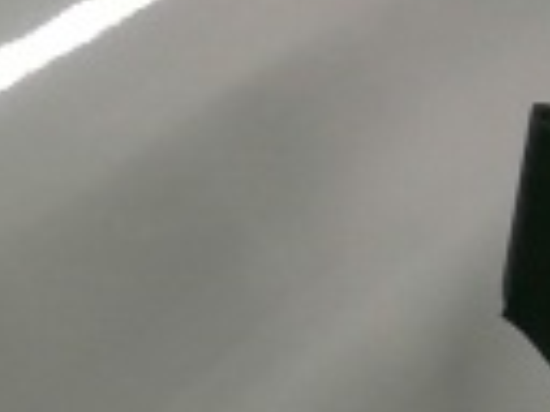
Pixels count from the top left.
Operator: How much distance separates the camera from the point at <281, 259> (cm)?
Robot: Close to 14.4 cm.
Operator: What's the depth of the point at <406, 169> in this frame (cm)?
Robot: Looks like 15.4 cm.
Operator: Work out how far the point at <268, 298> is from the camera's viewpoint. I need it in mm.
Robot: It's about 142 mm away.
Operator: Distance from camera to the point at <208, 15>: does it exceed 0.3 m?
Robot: no
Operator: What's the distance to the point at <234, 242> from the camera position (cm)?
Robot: The depth is 14.2 cm.
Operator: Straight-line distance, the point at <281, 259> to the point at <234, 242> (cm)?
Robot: Around 0.8 cm.
